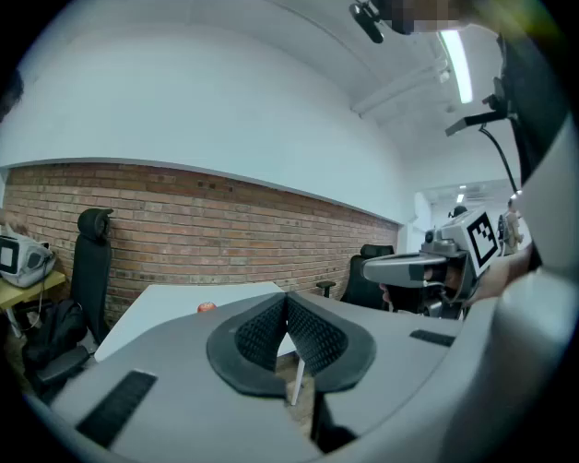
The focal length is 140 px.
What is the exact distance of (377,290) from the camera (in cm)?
112.1

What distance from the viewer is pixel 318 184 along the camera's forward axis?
1028 millimetres

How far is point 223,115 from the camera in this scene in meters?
0.64

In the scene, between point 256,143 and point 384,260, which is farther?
point 256,143

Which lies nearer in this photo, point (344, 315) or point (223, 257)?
point (344, 315)

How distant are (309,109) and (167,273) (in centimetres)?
162.2

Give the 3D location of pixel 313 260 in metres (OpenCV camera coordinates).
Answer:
(0.204, 0.252, 1.185)

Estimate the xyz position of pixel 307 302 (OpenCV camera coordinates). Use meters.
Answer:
(0.013, 0.050, 0.091)

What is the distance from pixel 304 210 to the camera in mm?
1127

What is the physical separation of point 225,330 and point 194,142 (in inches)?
34.09

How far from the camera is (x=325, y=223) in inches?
49.69

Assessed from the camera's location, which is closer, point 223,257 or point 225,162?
point 225,162

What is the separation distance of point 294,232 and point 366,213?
1099 mm

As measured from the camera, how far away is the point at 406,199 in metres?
2.33

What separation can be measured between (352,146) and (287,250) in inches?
51.56

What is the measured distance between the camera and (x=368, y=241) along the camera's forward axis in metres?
1.71

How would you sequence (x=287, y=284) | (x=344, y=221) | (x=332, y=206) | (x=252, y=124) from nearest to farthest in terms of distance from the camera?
(x=252, y=124) → (x=287, y=284) → (x=332, y=206) → (x=344, y=221)

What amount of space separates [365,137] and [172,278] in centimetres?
238.0

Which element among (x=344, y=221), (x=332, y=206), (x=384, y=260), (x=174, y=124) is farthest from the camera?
(x=344, y=221)

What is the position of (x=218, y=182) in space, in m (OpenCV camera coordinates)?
(-0.438, -0.303, 0.772)

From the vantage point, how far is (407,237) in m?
2.25

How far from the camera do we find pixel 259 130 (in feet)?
2.50

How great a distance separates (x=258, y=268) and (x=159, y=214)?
695mm
